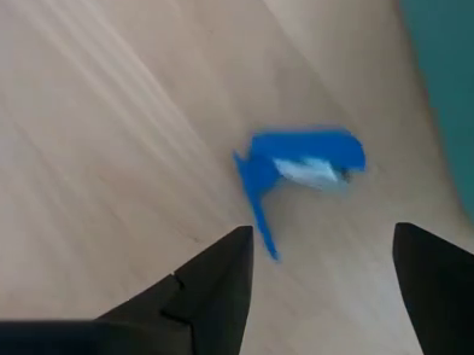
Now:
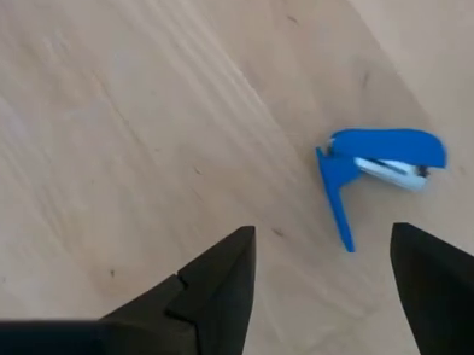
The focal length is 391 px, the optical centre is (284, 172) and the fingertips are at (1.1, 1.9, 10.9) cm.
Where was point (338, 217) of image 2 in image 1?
[261, 225]
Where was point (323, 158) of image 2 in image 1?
[243, 162]
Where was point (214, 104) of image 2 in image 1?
[123, 109]
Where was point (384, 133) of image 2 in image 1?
[304, 132]
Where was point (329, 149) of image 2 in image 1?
[249, 152]
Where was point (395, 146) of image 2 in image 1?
[315, 146]
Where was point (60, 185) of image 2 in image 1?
out of view
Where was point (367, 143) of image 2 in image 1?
[287, 143]
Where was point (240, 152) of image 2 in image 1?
[154, 160]
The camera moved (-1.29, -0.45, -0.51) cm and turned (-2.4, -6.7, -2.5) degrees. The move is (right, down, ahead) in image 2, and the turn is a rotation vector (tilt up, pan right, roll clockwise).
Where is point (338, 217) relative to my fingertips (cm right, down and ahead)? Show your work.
Match in image 1: (261, 225)
Lens distortion: small
Corrected for the turn = (261, 225) rotated by (2.4, 6.7, 2.5) degrees = (305, 208)
Disparity in x = 305 - 338 = -33 px
Pixels from centre = 305 - 284 = 21 px
Depth = (focal length × move right - pixels from centre × move ahead) / disparity = (391 × (-1.29) - 21 × (-0.51)) / (-33) = (-504.39 - (-10.71)) / (-33) = -493.68 / (-33) = 15.0 cm
Right of the camera = (x - centre x) × depth / focal length = (338 - 284) × 15.0 / 391 = 2.1 cm
Down from the camera = (y - centre y) × depth / focal length = (217 - 172) × 15.0 / 391 = 1.7 cm
Offset = (right, down, depth) - fingertips = (2.1, 1.7, 15.0) - (1.1, 1.9, 10.9) = (1.0, -0.2, 4.1) cm
Between the fingers? no
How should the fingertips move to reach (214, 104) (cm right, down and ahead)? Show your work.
Match in image 1: (123, 109)
Lens distortion: small
Corrected for the turn = (123, 109) rotated by (2.4, 6.7, 2.5) degrees = (176, 89)
Disparity in x = 176 - 214 = -38 px
Pixels from centre = 176 - 284 = -108 px
Depth = (focal length × move right - pixels from centre × move ahead) / disparity = (391 × (-1.29) - (-108) × (-0.51)) / (-38) = (-504.39 - 55.08) / (-38) = -559.47 / (-38) = 14.7 cm
Right of the camera = (x - centre x) × depth / focal length = (214 - 284) × 14.7 / 391 = -2.6 cm
Down from the camera = (y - centre y) × depth / focal length = (104 - 172) × 14.7 / 391 = -2.6 cm
Offset = (right, down, depth) - fingertips = (-2.6, -2.6, 14.7) - (1.1, 1.9, 10.9) = (-3.7, -4.5, 3.8) cm
Between the fingers? no
